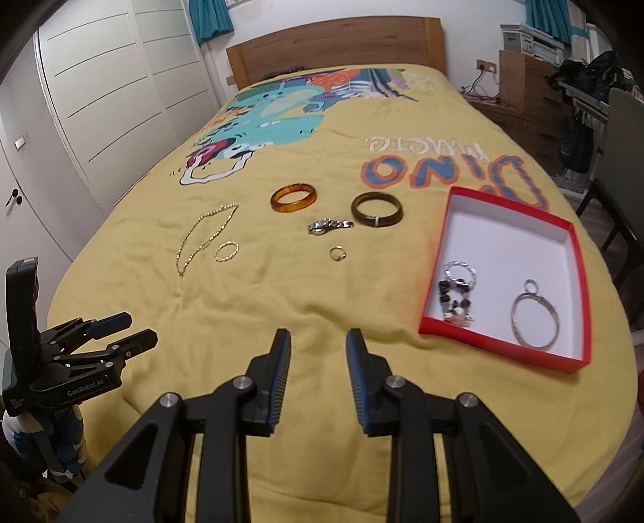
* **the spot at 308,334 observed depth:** 24.0 centimeters
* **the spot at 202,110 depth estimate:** 151.4 centimeters
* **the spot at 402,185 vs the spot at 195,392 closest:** the spot at 195,392
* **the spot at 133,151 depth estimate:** 101.7 centimeters
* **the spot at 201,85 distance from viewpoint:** 142.5 centimeters
